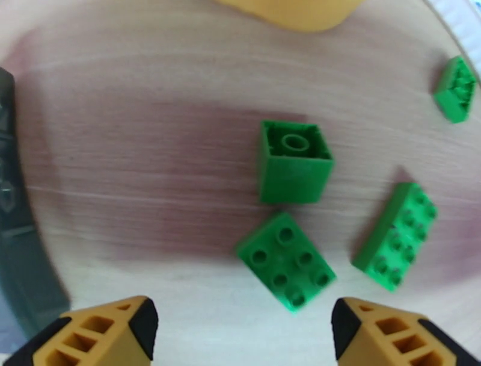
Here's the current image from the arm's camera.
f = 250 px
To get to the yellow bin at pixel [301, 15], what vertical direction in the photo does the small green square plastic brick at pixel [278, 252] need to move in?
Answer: up
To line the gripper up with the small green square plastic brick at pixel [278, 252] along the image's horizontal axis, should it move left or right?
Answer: right
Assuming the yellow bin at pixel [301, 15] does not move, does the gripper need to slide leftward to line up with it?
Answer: no
